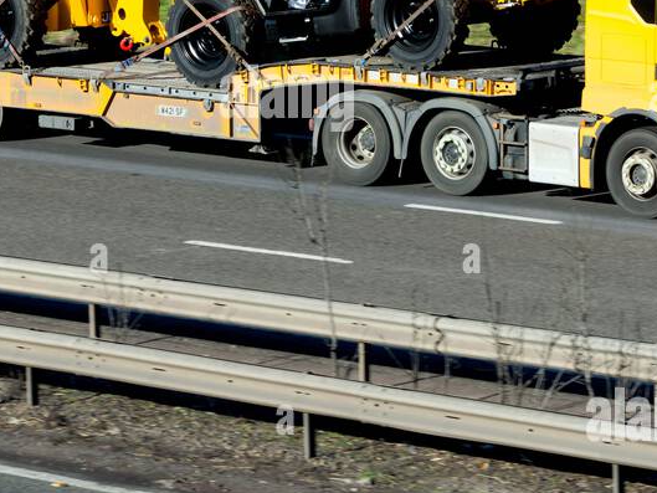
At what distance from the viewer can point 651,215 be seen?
18569 mm

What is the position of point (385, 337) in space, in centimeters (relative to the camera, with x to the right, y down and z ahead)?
(33, 53, 1191)

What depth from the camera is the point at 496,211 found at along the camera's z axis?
1888 cm

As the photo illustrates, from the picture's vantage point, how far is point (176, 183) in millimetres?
20169

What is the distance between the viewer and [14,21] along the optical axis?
21.6 metres

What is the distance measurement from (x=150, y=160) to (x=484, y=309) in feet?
23.8

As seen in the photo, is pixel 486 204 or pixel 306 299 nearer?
pixel 306 299

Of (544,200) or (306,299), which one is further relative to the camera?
(544,200)

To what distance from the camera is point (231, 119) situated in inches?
806

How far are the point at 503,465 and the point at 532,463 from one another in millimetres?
162

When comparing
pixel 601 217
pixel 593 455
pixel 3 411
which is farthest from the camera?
pixel 601 217

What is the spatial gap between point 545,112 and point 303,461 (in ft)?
27.4

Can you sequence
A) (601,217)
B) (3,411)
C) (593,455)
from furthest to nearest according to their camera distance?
1. (601,217)
2. (3,411)
3. (593,455)

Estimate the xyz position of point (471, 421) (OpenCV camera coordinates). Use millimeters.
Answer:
(769, 942, 11094)

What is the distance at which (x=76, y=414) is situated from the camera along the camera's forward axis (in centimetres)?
1268

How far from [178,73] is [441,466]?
10.3 metres

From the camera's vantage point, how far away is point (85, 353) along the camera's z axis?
12.3 m

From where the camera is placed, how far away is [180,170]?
68.4 feet

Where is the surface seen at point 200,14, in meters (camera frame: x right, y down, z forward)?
(-1.30, -2.36, 20.66)

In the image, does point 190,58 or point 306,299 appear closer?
point 306,299

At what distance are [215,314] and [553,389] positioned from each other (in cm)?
213

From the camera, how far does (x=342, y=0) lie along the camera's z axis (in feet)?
67.0

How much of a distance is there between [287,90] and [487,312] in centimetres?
594
